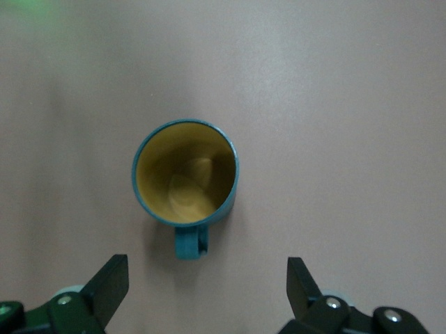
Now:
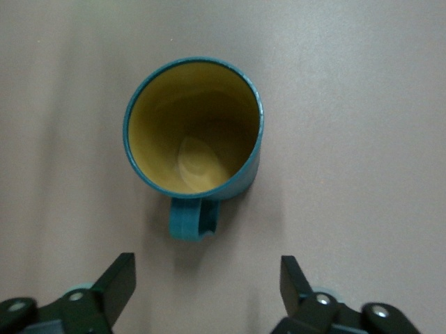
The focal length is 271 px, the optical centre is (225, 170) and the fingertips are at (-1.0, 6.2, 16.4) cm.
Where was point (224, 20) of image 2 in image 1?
[194, 76]
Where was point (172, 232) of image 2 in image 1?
[178, 254]
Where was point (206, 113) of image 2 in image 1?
[189, 154]
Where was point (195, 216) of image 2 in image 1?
[195, 239]
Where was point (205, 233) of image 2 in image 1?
[202, 252]
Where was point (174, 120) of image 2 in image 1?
[164, 163]
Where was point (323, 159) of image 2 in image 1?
[286, 182]
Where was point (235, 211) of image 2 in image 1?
[221, 233]
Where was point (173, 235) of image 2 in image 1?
[178, 256]
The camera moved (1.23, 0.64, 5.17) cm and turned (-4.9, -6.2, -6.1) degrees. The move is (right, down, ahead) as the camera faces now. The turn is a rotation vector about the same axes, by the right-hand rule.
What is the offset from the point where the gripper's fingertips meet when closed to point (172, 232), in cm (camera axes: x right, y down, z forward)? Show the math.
In image 1: (178, 254)
Lens distortion: small
With the camera's turn undone = (178, 254) rotated by (4.9, 6.2, 6.1) degrees = (201, 225)
Parallax in x = 201 − 172 = 29 px
Pixels from centre = 201 − 225 = -24 px
Depth = (focal length × move right − pixels from centre × move ahead) / parallax = (271 × 1.23 − (-24) × 5.17) / 29 = (333.33 − (-124.08)) / 29 = 457.41 / 29 = 15.8 cm
Right of the camera = (x − centre x) × depth / focal length = (172 − 225) × 15.8 / 271 = -3.1 cm
Down from the camera = (y − centre y) × depth / focal length = (232 − 170) × 15.8 / 271 = 3.6 cm
From the fingertips = (right, down, depth) − fingertips = (-3.1, 3.6, 15.8) − (-1.0, 6.2, 16.4) = (-2.1, -2.6, -0.6) cm
Between the fingers? no
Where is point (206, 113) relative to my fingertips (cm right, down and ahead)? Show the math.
In image 1: (189, 154)
Lens distortion: small
With the camera's turn undone = (189, 154) rotated by (4.9, 6.2, 6.1) degrees = (221, 129)
Parallax in y = 129 − 113 = 16 px
Pixels from centre = 129 − 170 = -41 px
Depth = (focal length × move down − pixels from centre × move ahead) / parallax = (271 × 0.64 − (-41) × 5.17) / 16 = (173.44 − (-211.97)) / 16 = 385.41 / 16 = 24.1 cm
Right of the camera = (x − centre x) × depth / focal length = (206 − 225) × 24.1 / 271 = -1.7 cm
Down from the camera = (y − centre y) × depth / focal length = (113 − 170) × 24.1 / 271 = -5.1 cm
From the fingertips = (right, down, depth) − fingertips = (-1.7, -5.1, 24.1) − (-1.0, 6.2, 16.4) = (-0.7, -11.3, 7.7) cm
Between the fingers? no
